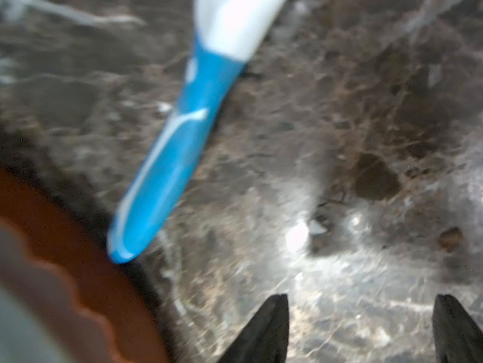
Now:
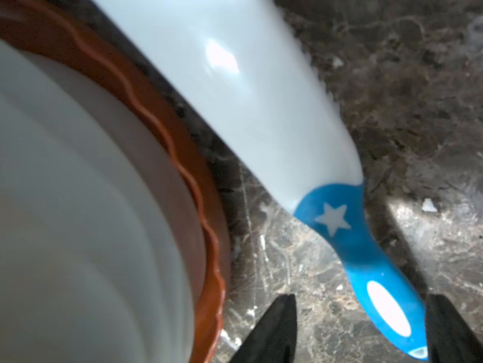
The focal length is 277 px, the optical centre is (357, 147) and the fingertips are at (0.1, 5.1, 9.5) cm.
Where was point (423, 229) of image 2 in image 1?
[322, 254]
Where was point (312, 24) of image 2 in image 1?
[127, 77]
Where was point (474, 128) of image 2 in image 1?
[324, 131]
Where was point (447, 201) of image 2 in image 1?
[331, 217]
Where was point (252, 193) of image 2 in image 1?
[151, 261]
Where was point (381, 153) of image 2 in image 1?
[246, 186]
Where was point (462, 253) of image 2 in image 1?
[373, 269]
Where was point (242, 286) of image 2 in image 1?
[182, 356]
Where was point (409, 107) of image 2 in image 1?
[250, 129]
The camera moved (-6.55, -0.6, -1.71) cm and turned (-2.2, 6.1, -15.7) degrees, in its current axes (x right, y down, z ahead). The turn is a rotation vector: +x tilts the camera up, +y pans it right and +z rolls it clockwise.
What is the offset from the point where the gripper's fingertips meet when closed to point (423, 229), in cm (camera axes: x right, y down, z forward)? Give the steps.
Same point in image 1: (322, 254)
Lens distortion: small
Without the rotation = (322, 254) rotated by (2.2, -6.1, 15.7) degrees = (266, 227)
Shift in x = 266 - 423 = -157 px
Pixels from centre = 266 - 357 = -91 px
Depth = (focal length × move right - pixels from centre × move ahead) / shift = (277 × (-6.55) - (-91) × (-1.71)) / (-157) = (-1814.35 - 155.61) / (-157) = -1969.96 / (-157) = 12.5 cm
Right of the camera ≈ 3.0 cm
Down from the camera ≈ 3.5 cm
From the fingertips = (right, down, depth) - fingertips = (3.0, 3.5, 12.5) - (0.1, 5.1, 9.5) = (2.9, -1.6, 3.0) cm
If I closed now, would that point be between the fingertips? no
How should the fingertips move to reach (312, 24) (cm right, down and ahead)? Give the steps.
Same point in image 1: (127, 77)
Lens distortion: small
Without the rotation = (127, 77) rotated by (2.2, -6.1, 15.7) degrees = (102, -13)
Shift in x = 102 - 312 = -210 px
Pixels from centre = 102 - 357 = -255 px
Depth = (focal length × move right - pixels from centre × move ahead) / shift = (277 × (-6.55) - (-255) × (-1.71)) / (-210) = (-1814.35 - 436.05) / (-210) = -2250.4 / (-210) = 10.7 cm
Right of the camera ≈ -1.7 cm
Down from the camera ≈ -4.4 cm
From the fingertips = (right, down, depth) - fingertips = (-1.7, -4.4, 10.7) - (0.1, 5.1, 9.5) = (-1.8, -9.5, 1.2) cm
If I closed now, would that point be between the fingertips? no
